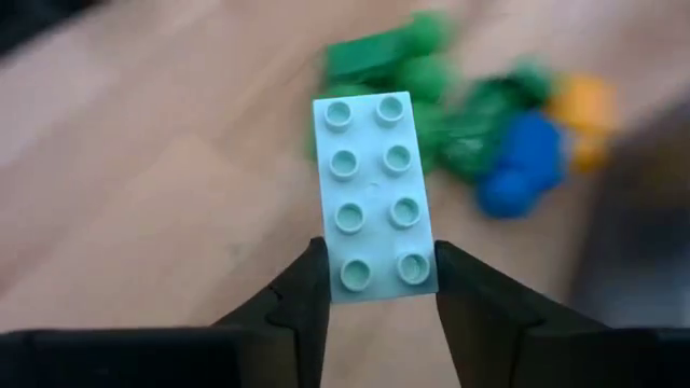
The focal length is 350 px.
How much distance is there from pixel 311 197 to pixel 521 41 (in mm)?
204

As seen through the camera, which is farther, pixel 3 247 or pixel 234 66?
pixel 234 66

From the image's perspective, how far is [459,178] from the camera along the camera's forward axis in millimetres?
209

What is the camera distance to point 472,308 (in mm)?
75

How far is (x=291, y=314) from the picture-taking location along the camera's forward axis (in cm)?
6.2

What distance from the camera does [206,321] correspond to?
0.158 m

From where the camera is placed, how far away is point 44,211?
16.1 centimetres

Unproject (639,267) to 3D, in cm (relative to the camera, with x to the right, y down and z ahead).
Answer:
(15.6, 3.9, 18.4)

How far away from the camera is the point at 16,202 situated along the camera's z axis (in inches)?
6.30

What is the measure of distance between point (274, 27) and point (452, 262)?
19.7cm

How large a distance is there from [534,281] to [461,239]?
0.047 metres

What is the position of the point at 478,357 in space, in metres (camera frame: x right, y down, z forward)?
(0.028, 0.034, 0.073)

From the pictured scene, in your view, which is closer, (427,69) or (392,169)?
(392,169)

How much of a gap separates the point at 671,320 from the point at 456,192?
11.8 cm

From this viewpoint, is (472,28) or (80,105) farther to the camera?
(472,28)

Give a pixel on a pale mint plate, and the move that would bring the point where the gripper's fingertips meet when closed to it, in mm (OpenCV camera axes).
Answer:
[375, 198], offset (-2, -17, -4)

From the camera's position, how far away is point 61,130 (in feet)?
0.573

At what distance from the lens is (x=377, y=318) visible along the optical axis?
0.568 feet
